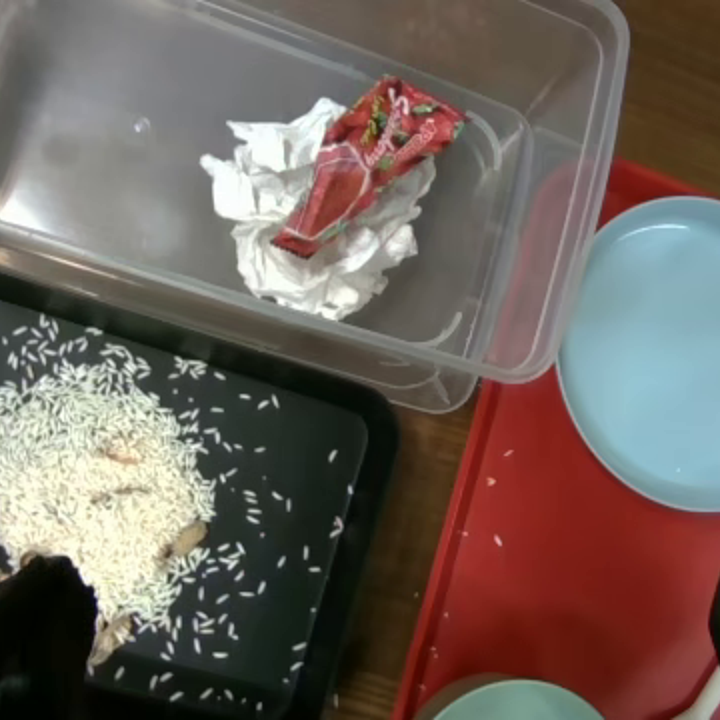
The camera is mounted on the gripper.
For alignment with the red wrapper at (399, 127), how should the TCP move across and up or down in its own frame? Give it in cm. 0.3 centimetres to the left, 3.2 centimetres up
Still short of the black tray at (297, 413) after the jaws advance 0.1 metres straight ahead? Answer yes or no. yes
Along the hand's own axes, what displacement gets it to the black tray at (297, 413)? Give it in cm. 5.6 centimetres to the left, 10.3 centimetres down, 22.6 centimetres forward
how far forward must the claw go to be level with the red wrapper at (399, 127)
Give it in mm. approximately 294 millimetres
